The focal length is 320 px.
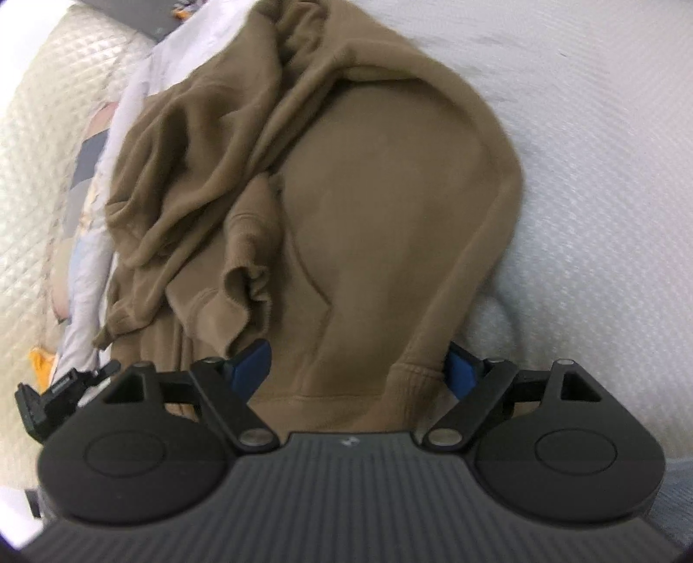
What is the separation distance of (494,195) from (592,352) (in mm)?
95

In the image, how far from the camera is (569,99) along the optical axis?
0.469 feet

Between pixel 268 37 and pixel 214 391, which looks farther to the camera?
pixel 268 37

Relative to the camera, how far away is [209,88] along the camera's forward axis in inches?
9.85

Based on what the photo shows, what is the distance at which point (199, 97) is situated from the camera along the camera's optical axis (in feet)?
0.80

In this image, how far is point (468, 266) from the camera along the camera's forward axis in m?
0.14

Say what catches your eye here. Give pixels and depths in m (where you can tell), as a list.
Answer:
- tan hoodie (368, 217): 0.182 m
- pale patterned sheet (100, 173): 0.551 m
- cream quilted cover (35, 152)
- white bed cover (607, 130): 0.129 m

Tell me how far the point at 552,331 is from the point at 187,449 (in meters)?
0.16

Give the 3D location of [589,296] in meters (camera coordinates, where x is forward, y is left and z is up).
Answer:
(0.127, -0.117, -0.012)

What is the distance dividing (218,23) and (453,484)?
0.87 metres

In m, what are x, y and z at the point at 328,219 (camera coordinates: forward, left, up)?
(0.194, 0.014, 0.032)

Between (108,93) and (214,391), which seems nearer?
(214,391)

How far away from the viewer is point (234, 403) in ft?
0.22

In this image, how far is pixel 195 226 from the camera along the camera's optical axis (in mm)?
264

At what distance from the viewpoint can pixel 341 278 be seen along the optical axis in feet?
0.58

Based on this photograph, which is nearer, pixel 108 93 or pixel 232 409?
pixel 232 409

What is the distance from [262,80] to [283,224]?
15.8 centimetres

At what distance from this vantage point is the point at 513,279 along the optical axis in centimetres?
15.1
